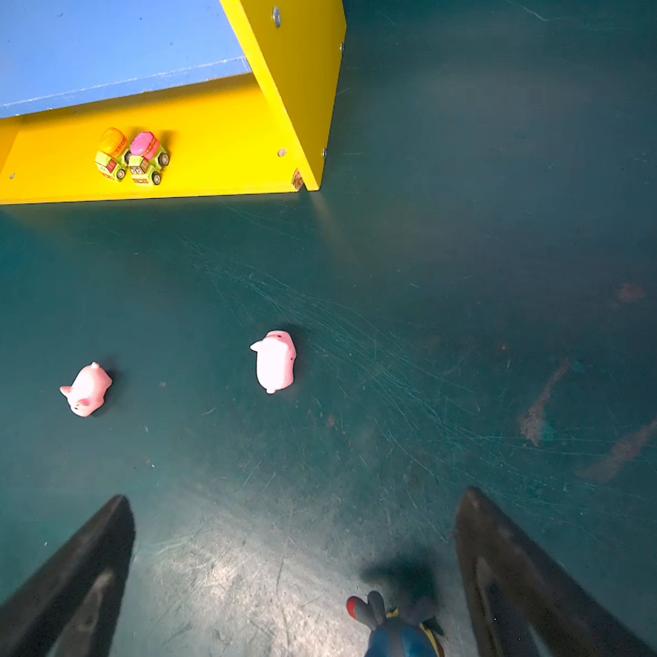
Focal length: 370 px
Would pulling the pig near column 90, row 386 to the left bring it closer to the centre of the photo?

no

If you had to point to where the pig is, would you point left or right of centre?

left

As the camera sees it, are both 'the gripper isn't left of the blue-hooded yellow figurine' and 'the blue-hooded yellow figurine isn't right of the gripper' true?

no

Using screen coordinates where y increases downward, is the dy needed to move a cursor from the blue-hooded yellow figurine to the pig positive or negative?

negative

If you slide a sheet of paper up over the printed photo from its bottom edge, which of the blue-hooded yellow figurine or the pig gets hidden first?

the blue-hooded yellow figurine

